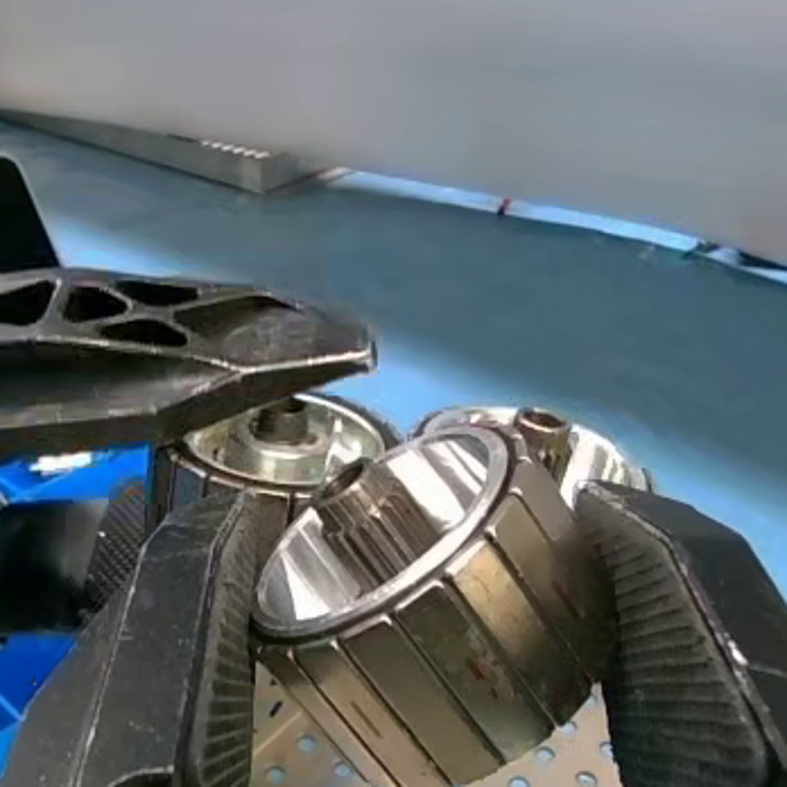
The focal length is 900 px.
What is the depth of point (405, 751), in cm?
9.5
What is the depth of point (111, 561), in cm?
15.4
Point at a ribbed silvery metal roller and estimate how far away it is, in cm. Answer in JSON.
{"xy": [433, 613], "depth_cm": 8.6}
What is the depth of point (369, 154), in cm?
71.9
